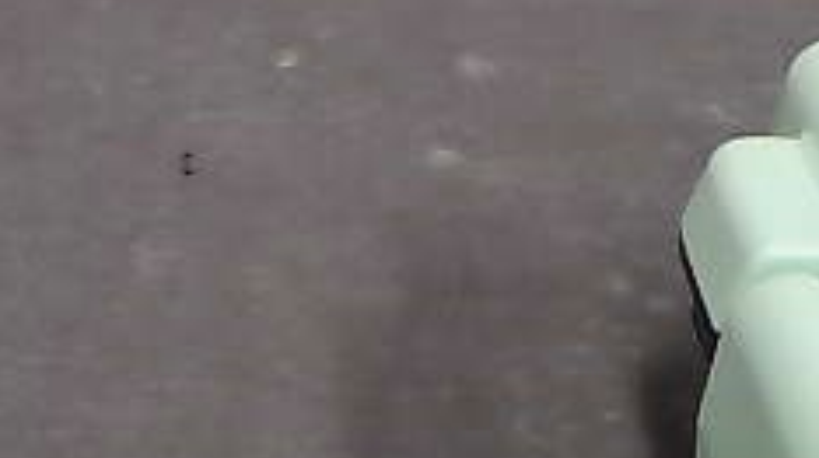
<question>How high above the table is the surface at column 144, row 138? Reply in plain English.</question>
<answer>It's 0.0cm up.</answer>
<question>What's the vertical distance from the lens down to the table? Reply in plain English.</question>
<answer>It's 21.0cm up.</answer>
